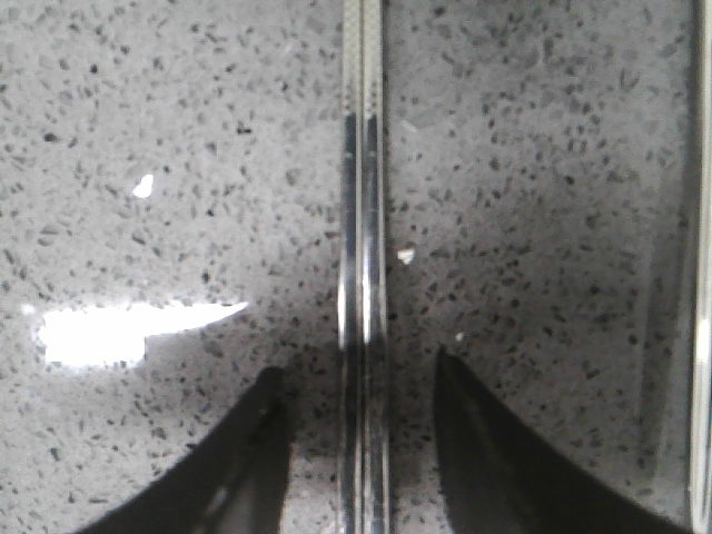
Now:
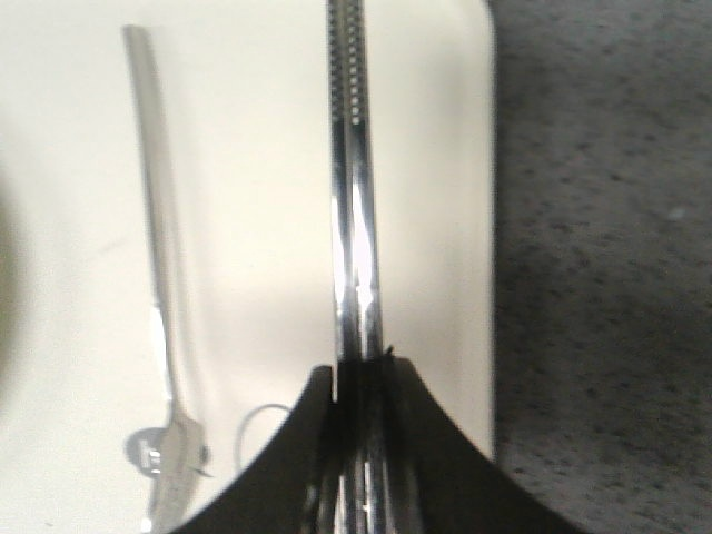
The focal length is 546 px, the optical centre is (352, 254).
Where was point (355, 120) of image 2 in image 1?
moved
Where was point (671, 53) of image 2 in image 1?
out of view
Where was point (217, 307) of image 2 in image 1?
out of view
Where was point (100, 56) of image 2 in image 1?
out of view
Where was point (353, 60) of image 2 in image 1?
moved
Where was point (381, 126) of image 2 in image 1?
out of view
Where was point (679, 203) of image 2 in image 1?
[137, 169]
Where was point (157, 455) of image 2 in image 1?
out of view
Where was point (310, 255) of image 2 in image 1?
out of view
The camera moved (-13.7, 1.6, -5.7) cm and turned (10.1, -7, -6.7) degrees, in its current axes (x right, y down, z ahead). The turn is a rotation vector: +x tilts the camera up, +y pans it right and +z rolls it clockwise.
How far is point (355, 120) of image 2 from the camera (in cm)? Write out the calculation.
Match in image 1: it moved, so can't triangulate
Estimated depth ≈ 10.9 cm
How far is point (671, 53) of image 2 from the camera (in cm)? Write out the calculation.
Match in image 1: out of view, so can't triangulate
Estimated depth ≈ 18.3 cm
